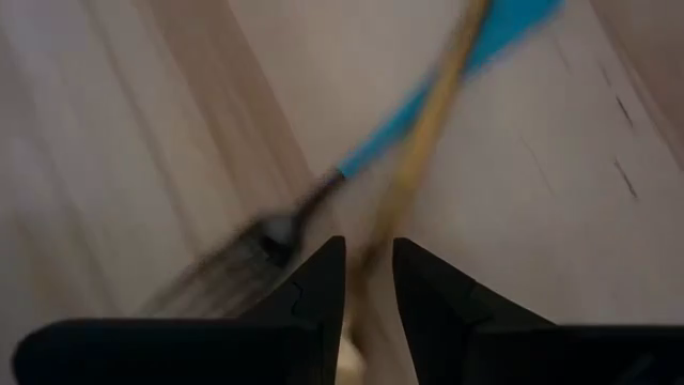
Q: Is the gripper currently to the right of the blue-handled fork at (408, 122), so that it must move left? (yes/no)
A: no
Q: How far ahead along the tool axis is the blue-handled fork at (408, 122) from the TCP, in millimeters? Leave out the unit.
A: 25
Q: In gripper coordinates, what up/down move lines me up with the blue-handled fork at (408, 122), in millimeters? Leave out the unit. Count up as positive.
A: 38
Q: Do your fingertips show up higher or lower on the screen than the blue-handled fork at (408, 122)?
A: lower
